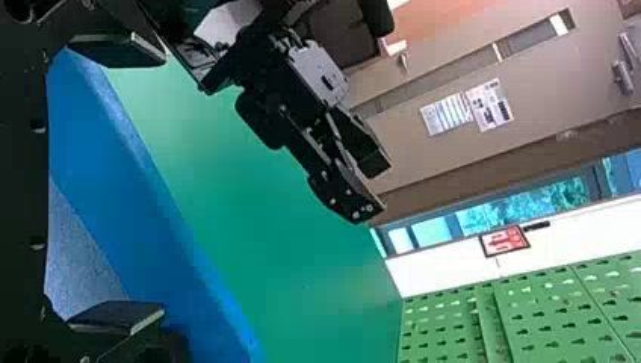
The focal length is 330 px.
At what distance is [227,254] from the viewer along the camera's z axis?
1.452 feet

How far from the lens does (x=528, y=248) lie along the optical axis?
4.081 feet

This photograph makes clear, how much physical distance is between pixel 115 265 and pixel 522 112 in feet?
7.92

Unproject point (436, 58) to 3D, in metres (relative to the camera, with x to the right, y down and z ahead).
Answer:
(0.792, -0.877, 2.256)

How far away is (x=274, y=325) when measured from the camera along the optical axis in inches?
19.33

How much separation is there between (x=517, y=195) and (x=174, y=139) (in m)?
3.08

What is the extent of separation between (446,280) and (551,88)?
155.2 centimetres

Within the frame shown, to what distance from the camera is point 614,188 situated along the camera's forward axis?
7.961ft

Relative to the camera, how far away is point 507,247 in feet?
4.29

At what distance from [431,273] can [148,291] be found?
4.156 ft

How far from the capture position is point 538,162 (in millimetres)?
2168

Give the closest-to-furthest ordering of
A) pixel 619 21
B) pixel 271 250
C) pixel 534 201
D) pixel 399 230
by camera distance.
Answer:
pixel 271 250, pixel 619 21, pixel 534 201, pixel 399 230

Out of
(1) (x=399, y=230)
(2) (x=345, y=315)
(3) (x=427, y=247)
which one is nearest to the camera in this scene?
(2) (x=345, y=315)

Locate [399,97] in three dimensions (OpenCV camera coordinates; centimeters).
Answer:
(57.4, -64.2, 240.8)

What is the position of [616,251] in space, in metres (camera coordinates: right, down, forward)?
(0.930, 0.213, 1.021)

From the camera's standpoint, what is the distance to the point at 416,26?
226.9 centimetres

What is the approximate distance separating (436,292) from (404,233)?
2.29m

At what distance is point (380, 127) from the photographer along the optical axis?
2.48 meters

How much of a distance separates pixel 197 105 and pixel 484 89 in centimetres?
217.5

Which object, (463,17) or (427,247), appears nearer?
(427,247)

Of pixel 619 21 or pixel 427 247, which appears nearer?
pixel 427 247

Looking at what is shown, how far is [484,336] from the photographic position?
32.33 inches
